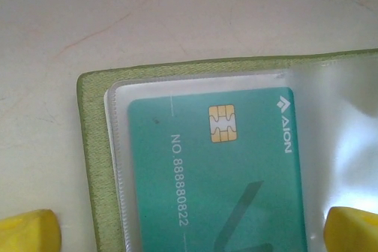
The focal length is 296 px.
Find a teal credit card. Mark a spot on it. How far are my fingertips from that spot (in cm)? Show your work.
Where the fingertips would meet: pixel (190, 223), depth ≈ 9.4 cm
Teal credit card: pixel (215, 197), depth ≈ 9.0 cm
Forward = object depth − fingertip depth = 9.0 − 9.4 = -0.4 cm
Right of the fingertips ≈ 0.8 cm
Down from the fingertips ≈ -1.0 cm
Total distance = √(forward² + right² + down²) = √((-0.4)² + 0.8² + (-1.0)²) = 1.3 cm
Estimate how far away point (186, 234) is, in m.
0.088
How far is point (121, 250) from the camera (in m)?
0.093
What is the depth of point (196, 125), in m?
0.089
